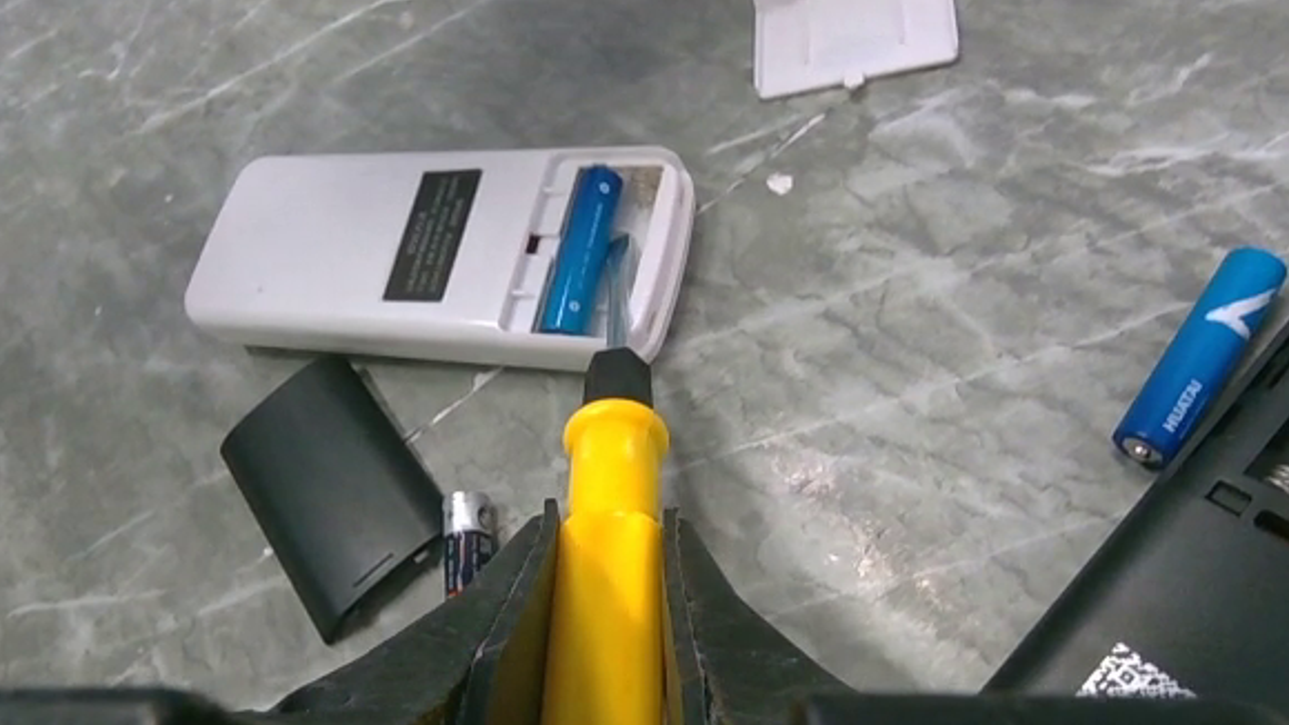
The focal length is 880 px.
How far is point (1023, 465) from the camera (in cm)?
16.0
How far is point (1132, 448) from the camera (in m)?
0.151
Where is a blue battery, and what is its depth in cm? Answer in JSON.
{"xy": [1196, 363], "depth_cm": 14.8}
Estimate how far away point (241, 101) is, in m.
0.301
